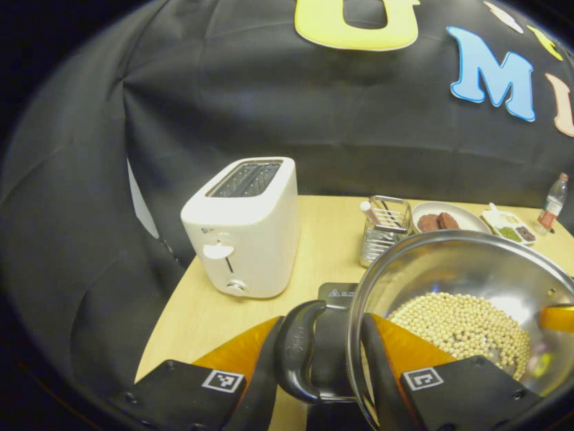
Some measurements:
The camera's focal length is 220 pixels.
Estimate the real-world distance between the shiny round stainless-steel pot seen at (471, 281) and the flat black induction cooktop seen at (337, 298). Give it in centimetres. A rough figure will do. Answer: 18
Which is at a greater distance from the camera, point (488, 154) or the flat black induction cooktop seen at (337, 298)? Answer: point (488, 154)
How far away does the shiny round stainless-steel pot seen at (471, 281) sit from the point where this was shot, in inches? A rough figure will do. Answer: 7
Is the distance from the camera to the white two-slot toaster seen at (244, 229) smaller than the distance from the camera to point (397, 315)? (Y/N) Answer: N
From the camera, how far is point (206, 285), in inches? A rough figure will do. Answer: 15
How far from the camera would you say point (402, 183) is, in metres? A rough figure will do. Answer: 0.56
